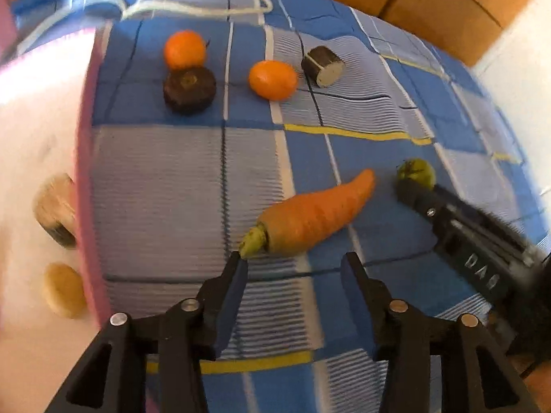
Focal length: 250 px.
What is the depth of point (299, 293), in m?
0.128
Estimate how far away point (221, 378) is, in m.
0.096
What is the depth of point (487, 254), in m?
0.082
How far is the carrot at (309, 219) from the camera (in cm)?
13.2
